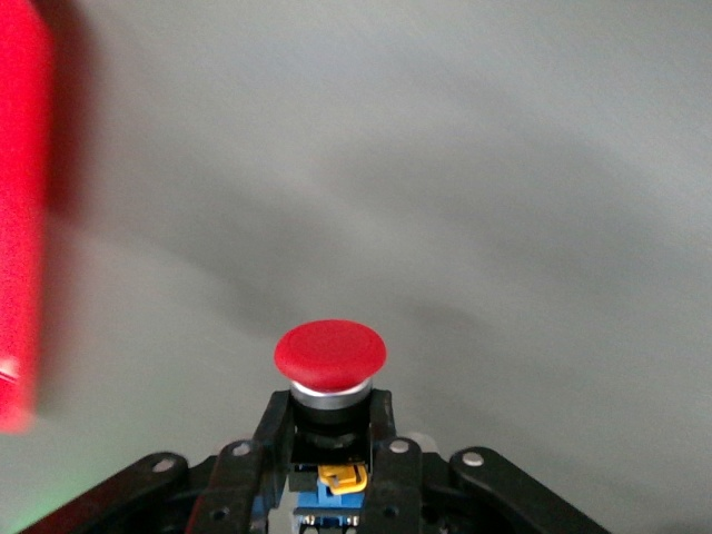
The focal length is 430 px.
the red-capped button located at (330,353) grasp width	3.8 cm.
